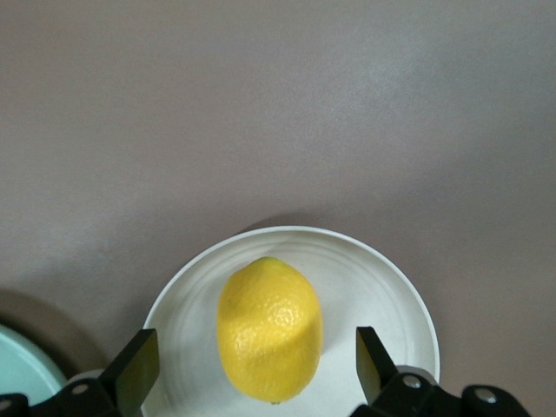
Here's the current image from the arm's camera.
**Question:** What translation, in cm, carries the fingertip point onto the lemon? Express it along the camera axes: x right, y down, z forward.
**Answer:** (0.5, -0.3, 1.4)

